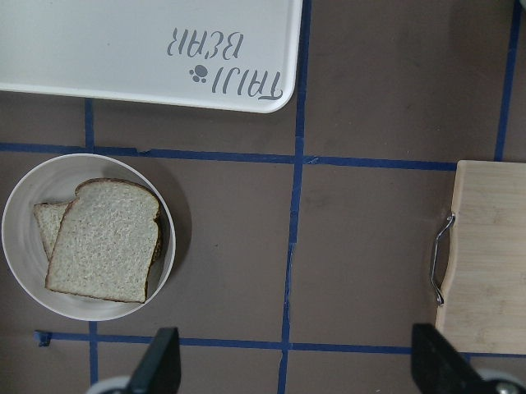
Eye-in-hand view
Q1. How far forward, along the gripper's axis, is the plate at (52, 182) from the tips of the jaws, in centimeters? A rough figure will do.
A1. It's 28 centimeters.

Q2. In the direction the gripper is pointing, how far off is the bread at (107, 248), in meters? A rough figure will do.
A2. I'd say 0.25 meters.

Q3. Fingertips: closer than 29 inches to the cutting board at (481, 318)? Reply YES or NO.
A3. YES

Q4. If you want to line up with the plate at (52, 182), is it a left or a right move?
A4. The answer is left.

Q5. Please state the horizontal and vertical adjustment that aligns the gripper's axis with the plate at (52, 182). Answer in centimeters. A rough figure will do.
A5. Move the gripper 26 centimeters to the left and 4 centimeters up.

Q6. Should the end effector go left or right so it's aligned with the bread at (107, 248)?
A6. Left, no doubt.

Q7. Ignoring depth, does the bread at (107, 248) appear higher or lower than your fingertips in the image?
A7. In the image, the bread at (107, 248) appears higher than the fingertips.

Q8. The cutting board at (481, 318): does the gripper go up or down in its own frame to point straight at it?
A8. Shift down.

